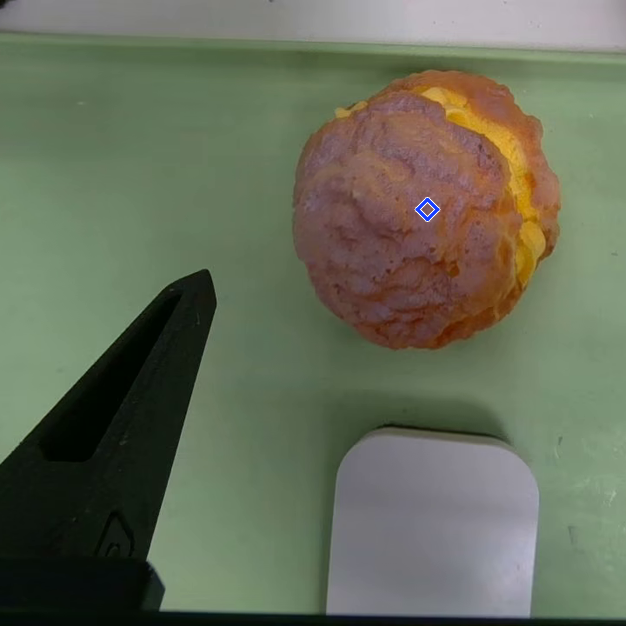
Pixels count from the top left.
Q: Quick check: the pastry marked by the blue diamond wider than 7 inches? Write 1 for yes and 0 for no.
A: 0
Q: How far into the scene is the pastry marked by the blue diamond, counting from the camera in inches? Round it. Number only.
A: 5
